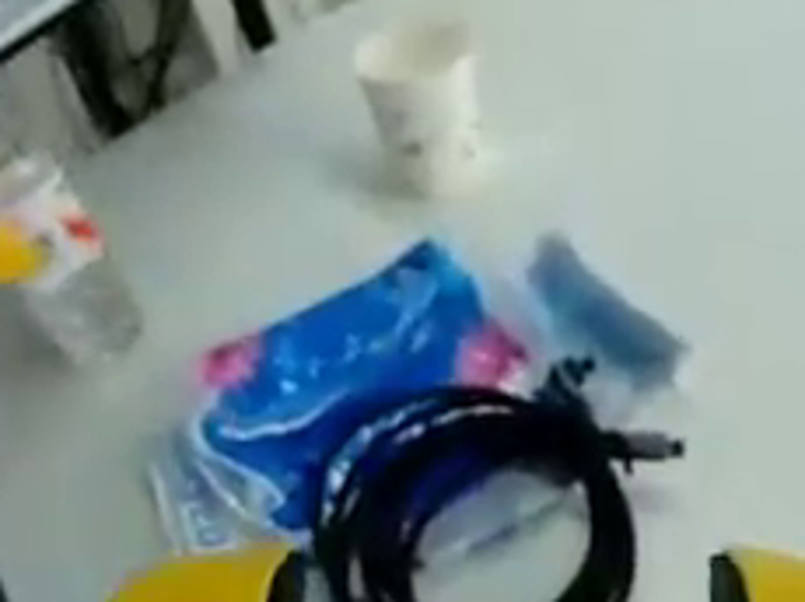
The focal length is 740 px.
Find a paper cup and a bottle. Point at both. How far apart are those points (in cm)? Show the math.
Paper cup: at (442, 92), depth: about 37.8 cm
Bottle: at (78, 295), depth: about 32.8 cm
Offset in the image plane: about 20.8 cm
Depth offset = 37.8 - 32.8 = 5.0 cm
Distance = sqrt(offset in the image plane^2 + depth offset^2) = sqrt(20.8^2 + 5.0^2) = 21.4 cm
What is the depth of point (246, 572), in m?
0.09
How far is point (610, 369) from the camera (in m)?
0.28
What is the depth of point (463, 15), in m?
0.62
